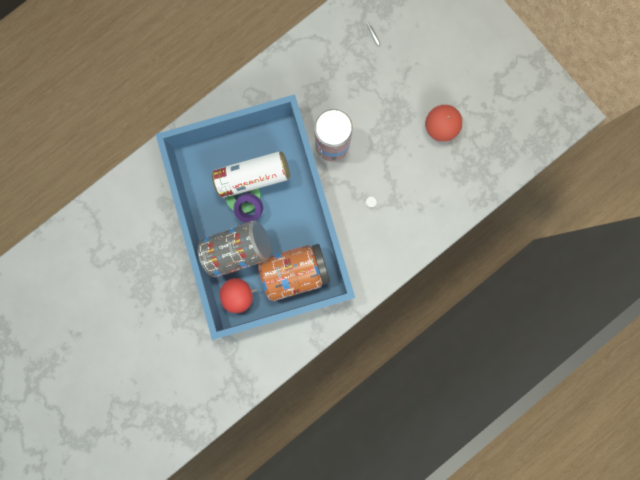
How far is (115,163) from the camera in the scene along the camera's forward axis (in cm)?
189.8

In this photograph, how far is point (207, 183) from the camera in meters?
1.074

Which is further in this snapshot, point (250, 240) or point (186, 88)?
point (186, 88)

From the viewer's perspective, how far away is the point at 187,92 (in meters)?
1.918

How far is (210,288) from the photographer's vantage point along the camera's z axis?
104.0 centimetres

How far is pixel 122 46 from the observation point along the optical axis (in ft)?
6.337

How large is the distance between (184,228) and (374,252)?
13.86 inches

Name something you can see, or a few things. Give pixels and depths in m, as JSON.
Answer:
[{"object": "can", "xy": [251, 174], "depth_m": 0.998}]

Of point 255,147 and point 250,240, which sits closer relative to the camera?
point 250,240

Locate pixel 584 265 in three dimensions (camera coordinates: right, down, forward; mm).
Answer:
(573, 55, 1222)

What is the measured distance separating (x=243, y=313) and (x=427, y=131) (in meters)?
0.484

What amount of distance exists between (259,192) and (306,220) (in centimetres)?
10.3

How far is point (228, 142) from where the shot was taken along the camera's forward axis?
1.081 metres

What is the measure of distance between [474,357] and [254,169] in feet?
2.036

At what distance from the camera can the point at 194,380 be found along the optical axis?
104.7 cm

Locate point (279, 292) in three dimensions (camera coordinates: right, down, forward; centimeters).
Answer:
(-7.1, 9.2, 98.9)

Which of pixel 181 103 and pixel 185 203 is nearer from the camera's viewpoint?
pixel 185 203

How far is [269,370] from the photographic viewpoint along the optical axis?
3.440ft
